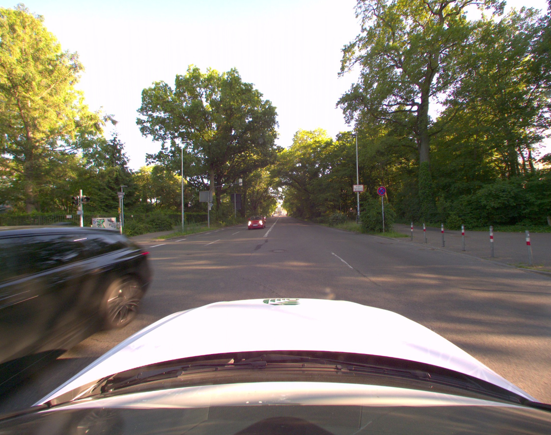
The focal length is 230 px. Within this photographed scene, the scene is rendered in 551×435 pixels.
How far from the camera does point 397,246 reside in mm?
9918

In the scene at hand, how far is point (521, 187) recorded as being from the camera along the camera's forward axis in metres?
15.9

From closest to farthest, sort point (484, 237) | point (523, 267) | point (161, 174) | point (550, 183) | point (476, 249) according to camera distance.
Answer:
point (523, 267)
point (476, 249)
point (484, 237)
point (550, 183)
point (161, 174)

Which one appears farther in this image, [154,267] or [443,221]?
[443,221]

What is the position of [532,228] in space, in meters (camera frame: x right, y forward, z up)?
(15.29, 13.24, -0.63)

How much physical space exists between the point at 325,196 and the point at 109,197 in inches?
982

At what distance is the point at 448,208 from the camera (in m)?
17.2

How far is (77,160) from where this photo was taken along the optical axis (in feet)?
71.2

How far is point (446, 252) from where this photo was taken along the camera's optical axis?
330 inches

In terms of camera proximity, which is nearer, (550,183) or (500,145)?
(550,183)

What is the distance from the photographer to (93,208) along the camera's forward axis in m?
24.5

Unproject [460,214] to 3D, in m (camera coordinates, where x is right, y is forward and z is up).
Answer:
(13.36, 16.10, 0.23)

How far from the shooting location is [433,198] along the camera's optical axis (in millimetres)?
20077

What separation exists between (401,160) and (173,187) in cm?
4099

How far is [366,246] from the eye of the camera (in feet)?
33.1

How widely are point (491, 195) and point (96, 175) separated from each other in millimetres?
31576

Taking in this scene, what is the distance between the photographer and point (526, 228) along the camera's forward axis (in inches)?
529

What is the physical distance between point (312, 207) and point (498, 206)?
92.0ft

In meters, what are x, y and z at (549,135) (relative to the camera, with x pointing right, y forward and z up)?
(16.03, 12.90, 4.73)

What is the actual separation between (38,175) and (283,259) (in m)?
24.2

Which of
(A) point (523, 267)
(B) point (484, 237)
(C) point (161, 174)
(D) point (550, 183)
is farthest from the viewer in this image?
(C) point (161, 174)

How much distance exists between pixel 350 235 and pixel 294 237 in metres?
3.96

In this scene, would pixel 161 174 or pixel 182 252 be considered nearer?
pixel 182 252
